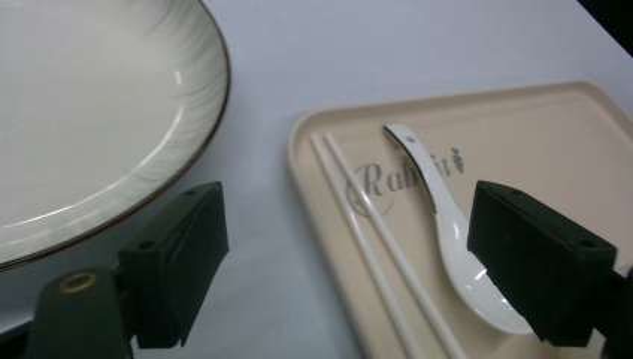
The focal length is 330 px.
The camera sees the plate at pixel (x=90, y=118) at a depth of 15.1cm.
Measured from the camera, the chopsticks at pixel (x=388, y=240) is 17.1cm away.
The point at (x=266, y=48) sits 21.7cm from the camera.
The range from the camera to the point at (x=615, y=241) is 24.6cm.
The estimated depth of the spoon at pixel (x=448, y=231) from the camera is 17.7cm.
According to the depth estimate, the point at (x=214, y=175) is 16.0cm from the camera.
